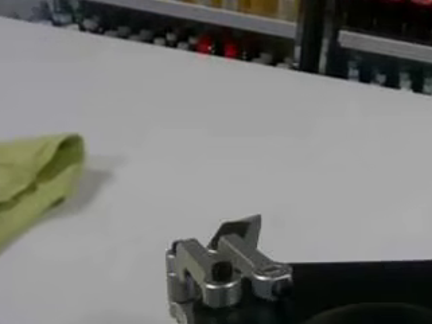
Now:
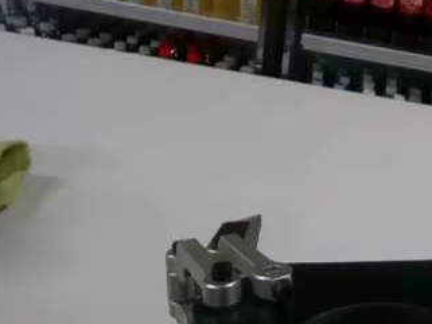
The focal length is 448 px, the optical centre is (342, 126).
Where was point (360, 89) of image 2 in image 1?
[396, 87]
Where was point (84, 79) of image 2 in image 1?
[131, 74]
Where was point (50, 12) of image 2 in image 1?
[94, 10]
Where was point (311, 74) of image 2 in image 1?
[347, 72]
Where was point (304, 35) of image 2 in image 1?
[342, 32]
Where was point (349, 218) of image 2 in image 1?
[400, 220]
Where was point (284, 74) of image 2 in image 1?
[321, 71]
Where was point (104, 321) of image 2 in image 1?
[159, 319]
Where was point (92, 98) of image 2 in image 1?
[139, 93]
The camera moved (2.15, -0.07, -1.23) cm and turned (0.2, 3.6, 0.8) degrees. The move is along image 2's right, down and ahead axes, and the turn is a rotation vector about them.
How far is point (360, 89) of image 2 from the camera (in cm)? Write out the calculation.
Match in image 1: (396, 87)
Lens distortion: small
Corrected for the turn = (396, 87) rotated by (-0.2, -3.6, -0.8) degrees = (367, 88)
Disparity in x = 367 - 360 = 7 px, too small to triangulate
Depth: about 126.2 cm
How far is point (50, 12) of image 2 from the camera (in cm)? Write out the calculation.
Match in image 1: (94, 10)
Lens distortion: small
Corrected for the turn = (94, 10) rotated by (-0.2, -3.6, -0.8) degrees = (54, 11)
Disparity in x = 54 - 50 = 4 px, too small to triangulate
Depth: about 131.3 cm
